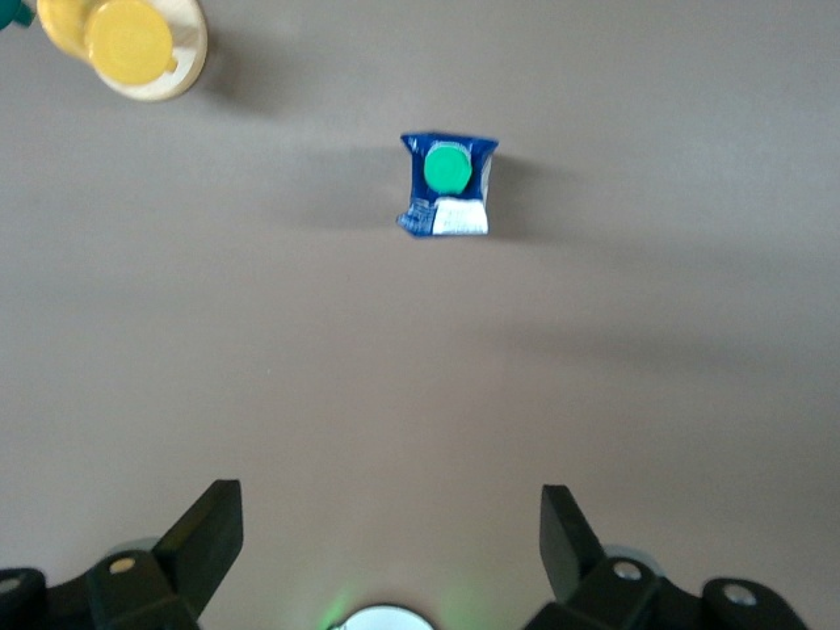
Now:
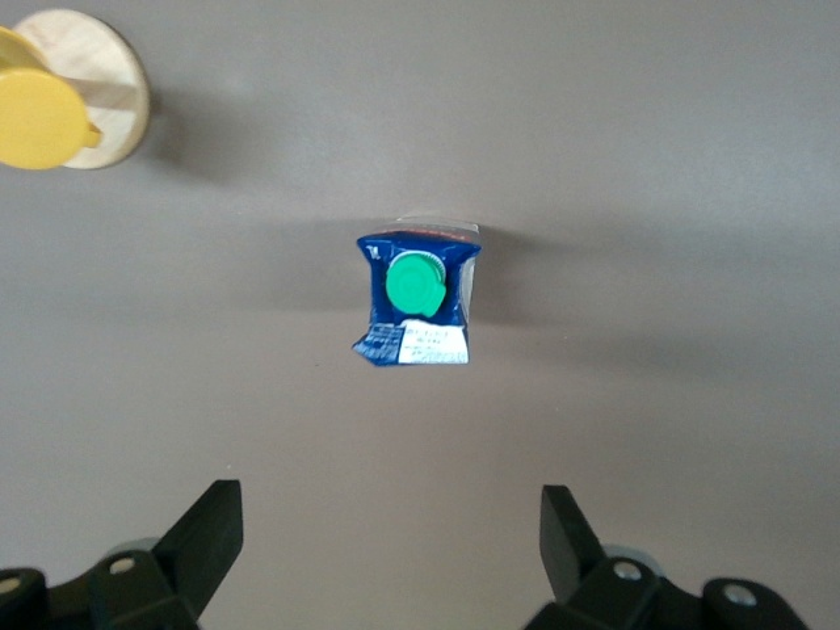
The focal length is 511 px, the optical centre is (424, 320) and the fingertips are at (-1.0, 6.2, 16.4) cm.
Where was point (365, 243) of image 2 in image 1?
[407, 137]
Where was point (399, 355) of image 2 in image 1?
[433, 227]
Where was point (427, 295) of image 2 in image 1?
[456, 176]
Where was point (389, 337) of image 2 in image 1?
[425, 213]
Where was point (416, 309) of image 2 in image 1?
[448, 187]
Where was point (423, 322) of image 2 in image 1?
[452, 199]
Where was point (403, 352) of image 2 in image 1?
[436, 225]
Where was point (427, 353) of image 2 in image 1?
[455, 226]
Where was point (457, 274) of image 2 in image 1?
[480, 162]
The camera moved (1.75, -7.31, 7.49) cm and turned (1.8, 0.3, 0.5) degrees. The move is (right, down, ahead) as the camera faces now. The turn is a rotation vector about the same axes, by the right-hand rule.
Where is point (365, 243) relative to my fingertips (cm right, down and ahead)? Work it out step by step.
Same point in image 1: (407, 137)
Lens distortion: small
With the camera's turn undone = (407, 137) rotated by (-1.8, -0.3, -0.5) degrees = (403, 155)
Parallax in y = 155 − 243 = -88 px
Pixels from centre = 155 − 320 = -165 px
Depth = (focal length × move down − pixels from centre × move ahead) / parallax = (511 × (-7.31) − (-165) × 7.49) / (-88) = (-3735.41 − (-1235.85)) / (-88) = -2499.56 / (-88) = 28.4 cm
Right of the camera = (x − centre x) × depth / focal length = (365 − 424) × 28.4 / 511 = -3.3 cm
Down from the camera = (y − centre y) × depth / focal length = (243 − 320) × 28.4 / 511 = -4.3 cm
Offset = (right, down, depth) − fingertips = (-3.3, -4.3, 28.4) − (-1.0, 6.2, 16.4) = (-2.3, -10.5, 12.0) cm
Between the fingers? no
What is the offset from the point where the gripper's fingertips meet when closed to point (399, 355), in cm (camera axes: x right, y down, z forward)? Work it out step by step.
Same point in image 1: (433, 227)
Lens distortion: small
With the camera's turn undone = (433, 227) rotated by (-1.8, -0.3, -0.5) degrees = (430, 243)
Parallax in y = 243 − 355 = -112 px
Pixels from centre = 243 − 320 = -77 px
Depth = (focal length × move down − pixels from centre × move ahead) / parallax = (511 × (-7.31) − (-77) × 7.49) / (-112) = (-3735.41 − (-576.73)) / (-112) = -3158.68 / (-112) = 28.2 cm
Right of the camera = (x − centre x) × depth / focal length = (399 − 424) × 28.2 / 511 = -1.4 cm
Down from the camera = (y − centre y) × depth / focal length = (355 − 320) × 28.2 / 511 = 1.9 cm
Offset = (right, down, depth) − fingertips = (-1.4, 1.9, 28.2) − (-1.0, 6.2, 16.4) = (-0.4, -4.3, 11.8) cm
Between the fingers? no
